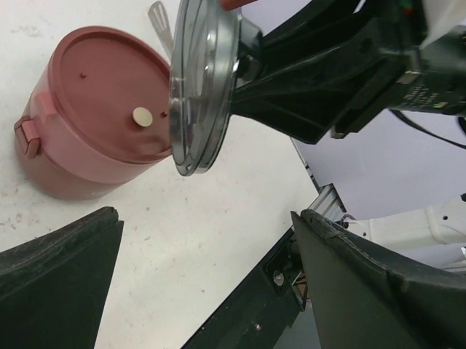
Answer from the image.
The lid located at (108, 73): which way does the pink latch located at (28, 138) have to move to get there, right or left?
right
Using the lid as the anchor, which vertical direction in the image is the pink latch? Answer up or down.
down
